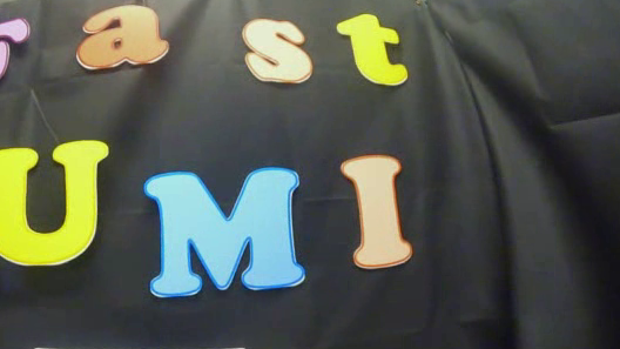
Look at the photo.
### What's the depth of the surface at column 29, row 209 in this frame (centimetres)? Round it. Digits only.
64

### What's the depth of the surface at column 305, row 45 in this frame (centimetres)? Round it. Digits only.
101

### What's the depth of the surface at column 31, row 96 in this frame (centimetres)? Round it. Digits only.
70

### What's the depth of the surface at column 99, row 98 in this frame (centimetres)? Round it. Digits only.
76

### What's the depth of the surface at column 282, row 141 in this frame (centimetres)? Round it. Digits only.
90

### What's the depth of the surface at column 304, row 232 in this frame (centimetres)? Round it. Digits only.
87

